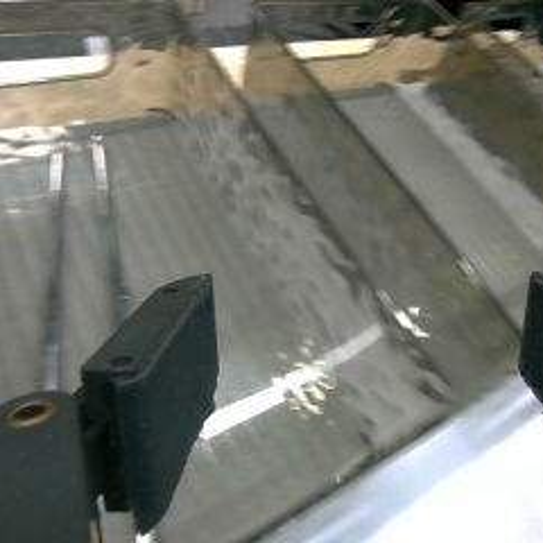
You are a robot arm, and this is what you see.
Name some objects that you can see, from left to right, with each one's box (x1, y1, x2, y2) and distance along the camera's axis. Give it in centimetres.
1. thin metal rod: [41, 143, 66, 391]; 21.5 cm
2. thin metal rod: [90, 136, 131, 326]; 24.1 cm

